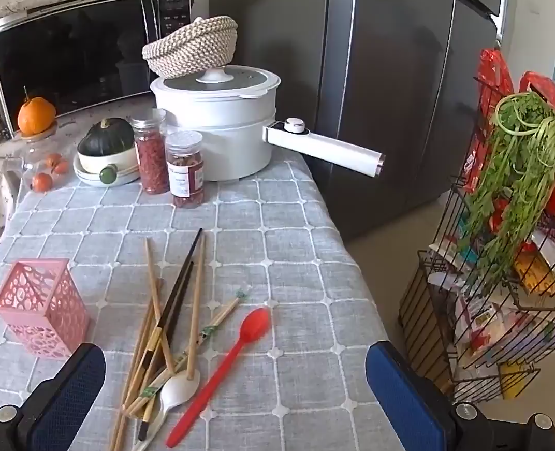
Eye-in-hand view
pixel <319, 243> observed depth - 0.47 metres
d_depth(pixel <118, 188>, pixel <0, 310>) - 0.33 metres
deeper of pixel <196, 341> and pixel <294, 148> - Pixel <294, 148>
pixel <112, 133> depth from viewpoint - 0.52 metres
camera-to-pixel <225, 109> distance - 0.47 metres
